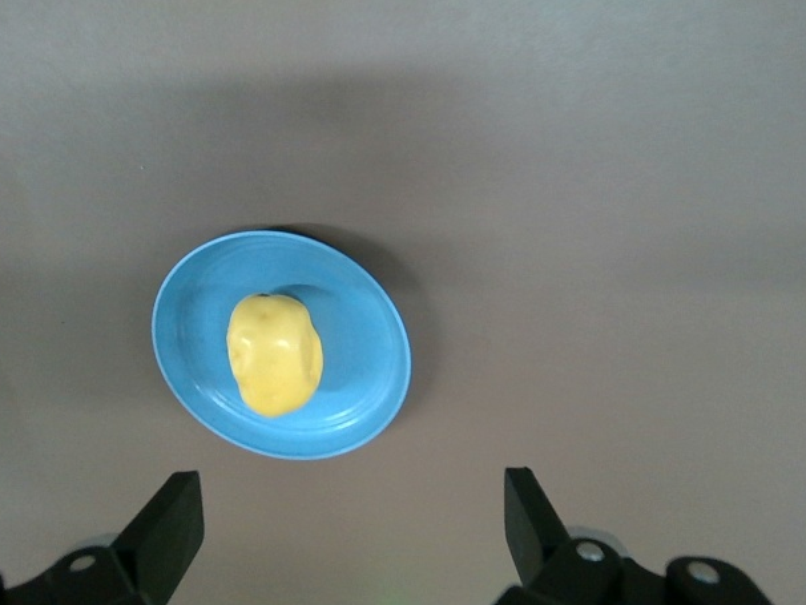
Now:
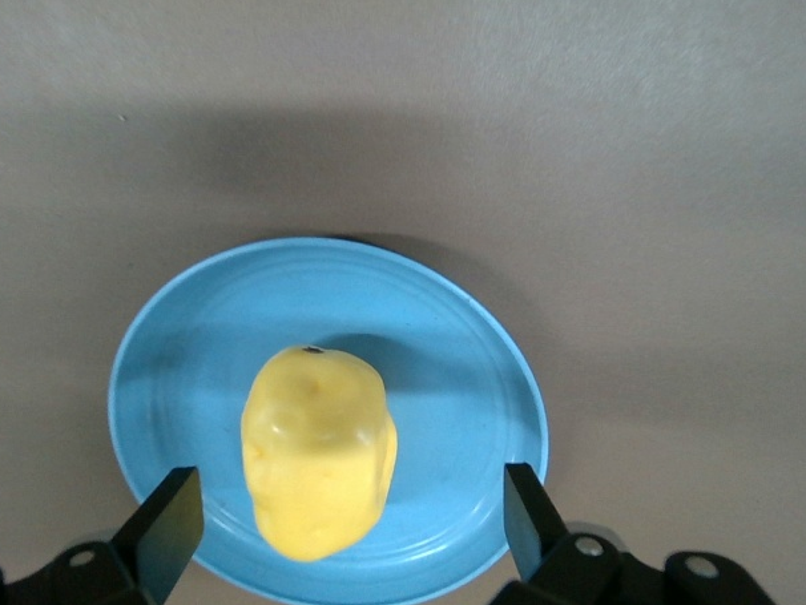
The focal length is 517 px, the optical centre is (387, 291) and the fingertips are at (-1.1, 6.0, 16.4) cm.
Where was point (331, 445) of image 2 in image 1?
[275, 347]
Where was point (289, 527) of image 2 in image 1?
[257, 394]
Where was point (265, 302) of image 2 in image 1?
[237, 268]
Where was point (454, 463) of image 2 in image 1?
[363, 363]
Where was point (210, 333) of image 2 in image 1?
[207, 288]
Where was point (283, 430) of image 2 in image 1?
[248, 340]
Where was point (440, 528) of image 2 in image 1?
[358, 405]
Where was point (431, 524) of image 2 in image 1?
[352, 402]
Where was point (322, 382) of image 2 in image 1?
[268, 312]
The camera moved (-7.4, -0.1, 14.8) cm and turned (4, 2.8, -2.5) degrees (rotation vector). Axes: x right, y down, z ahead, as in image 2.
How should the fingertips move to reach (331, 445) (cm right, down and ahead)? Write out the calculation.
In image 1: (275, 347)
Lens distortion: small
Without the rotation = (275, 347) rotated by (-4, -2.8, 2.5) degrees = (244, 379)
Shift in x = 244 − 331 = -87 px
Pixels from centre = 244 − 387 = -143 px
Depth = (focal length × move right − pixels from centre × move ahead) / shift = (517 × (-7.4) − (-143) × 14.8) / (-87) = (-3825.8 − (-2116.4)) / (-87) = -1709.4 / (-87) = 19.6 cm
Right of the camera = (x − centre x) × depth / focal length = (331 − 387) × 19.6 / 517 = -2.1 cm
Down from the camera = (y − centre y) × depth / focal length = (445 − 291) × 19.6 / 517 = 5.8 cm
From the fingertips = (right, down, depth) − fingertips = (-2.1, 5.8, 19.6) − (-1.1, 6.0, 16.4) = (-1.0, -0.2, 3.2) cm
Between the fingers? no
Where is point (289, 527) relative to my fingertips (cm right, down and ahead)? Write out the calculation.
In image 1: (257, 394)
Lens distortion: small
Without the rotation = (257, 394) rotated by (-4, -2.8, 2.5) degrees = (222, 427)
Shift in y = 427 − 527 = -100 px
Pixels from centre = 427 − 291 = 136 px
Depth = (focal length × move down − pixels from centre × move ahead) / shift = (517 × (-0.1) − 136 × 14.8) / (-100) = (-51.7 − 2012.8) / (-100) = -2064.5 / (-100) = 20.6 cm
Right of the camera = (x − centre x) × depth / focal length = (289 − 387) × 20.6 / 517 = -3.9 cm
Down from the camera = (y − centre y) × depth / focal length = (527 − 291) × 20.6 / 517 = 9.4 cm
From the fingertips = (right, down, depth) − fingertips = (-3.9, 9.4, 20.6) − (-1.1, 6.0, 16.4) = (-2.8, 3.4, 4.2) cm
Between the fingers? no
